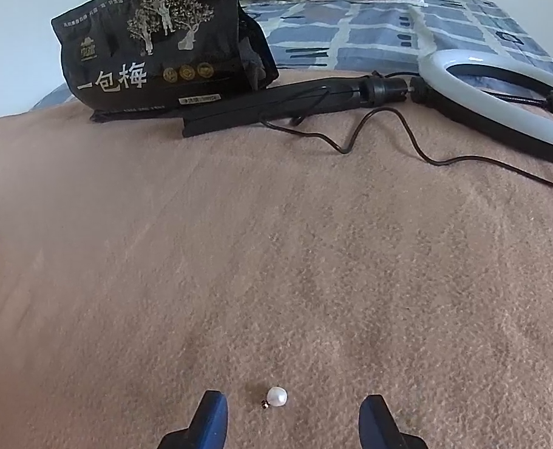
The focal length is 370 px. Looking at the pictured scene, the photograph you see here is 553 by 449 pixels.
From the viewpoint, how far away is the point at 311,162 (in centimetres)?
27.6

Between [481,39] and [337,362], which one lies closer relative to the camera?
[337,362]

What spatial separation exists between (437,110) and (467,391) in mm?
269

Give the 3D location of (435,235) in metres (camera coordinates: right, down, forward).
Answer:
(0.094, 0.004, 0.209)

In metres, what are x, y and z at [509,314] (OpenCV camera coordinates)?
(0.121, 0.041, 0.163)

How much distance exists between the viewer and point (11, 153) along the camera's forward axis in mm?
428

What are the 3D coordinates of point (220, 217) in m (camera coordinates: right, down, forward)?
(-0.037, -0.005, 0.245)

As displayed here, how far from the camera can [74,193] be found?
1.000ft

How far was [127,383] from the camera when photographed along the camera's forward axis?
0.539 ft

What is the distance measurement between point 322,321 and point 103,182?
0.236 metres

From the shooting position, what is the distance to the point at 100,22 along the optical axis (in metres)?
0.325

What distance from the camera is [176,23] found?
1.009 ft

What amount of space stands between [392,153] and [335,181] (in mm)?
57

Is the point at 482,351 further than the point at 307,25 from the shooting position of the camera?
No

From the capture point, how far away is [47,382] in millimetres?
170

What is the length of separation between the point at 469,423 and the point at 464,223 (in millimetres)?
126

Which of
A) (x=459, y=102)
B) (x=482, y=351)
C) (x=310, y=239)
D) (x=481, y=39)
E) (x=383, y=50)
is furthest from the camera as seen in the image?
(x=481, y=39)

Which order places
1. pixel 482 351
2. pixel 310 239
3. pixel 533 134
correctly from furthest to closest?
pixel 533 134 → pixel 310 239 → pixel 482 351

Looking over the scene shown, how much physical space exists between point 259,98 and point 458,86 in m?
0.179

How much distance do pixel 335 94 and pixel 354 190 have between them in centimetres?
12.1

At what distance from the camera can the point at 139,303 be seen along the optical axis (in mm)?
201

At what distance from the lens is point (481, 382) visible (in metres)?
0.140

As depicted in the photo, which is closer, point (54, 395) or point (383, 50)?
point (54, 395)
